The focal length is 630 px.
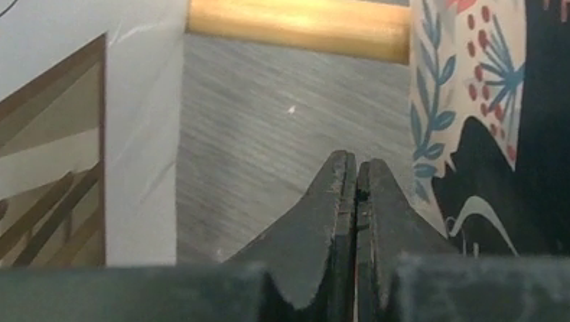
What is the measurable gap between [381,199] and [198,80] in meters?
0.19

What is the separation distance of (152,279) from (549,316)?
0.02 metres

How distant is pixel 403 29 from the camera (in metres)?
0.15

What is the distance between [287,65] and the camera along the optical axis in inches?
11.21

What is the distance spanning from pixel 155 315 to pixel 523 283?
20 millimetres

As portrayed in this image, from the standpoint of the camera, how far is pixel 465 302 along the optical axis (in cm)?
3.3

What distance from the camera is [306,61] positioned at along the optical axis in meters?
0.28

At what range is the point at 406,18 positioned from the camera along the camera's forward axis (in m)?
0.16

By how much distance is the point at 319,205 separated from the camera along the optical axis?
0.11m

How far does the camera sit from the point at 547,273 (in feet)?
0.11

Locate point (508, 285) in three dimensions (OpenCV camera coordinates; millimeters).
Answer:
(12, 7, 34)

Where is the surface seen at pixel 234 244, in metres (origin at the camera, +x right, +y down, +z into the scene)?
(-0.020, 0.034, 0.265)

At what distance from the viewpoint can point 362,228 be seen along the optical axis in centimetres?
10.1

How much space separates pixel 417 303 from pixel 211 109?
252 millimetres

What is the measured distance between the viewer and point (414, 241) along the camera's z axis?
0.09 meters

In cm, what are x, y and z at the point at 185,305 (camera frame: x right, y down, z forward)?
(-0.5, 0.8, 3.5)

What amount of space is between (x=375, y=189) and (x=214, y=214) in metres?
0.16
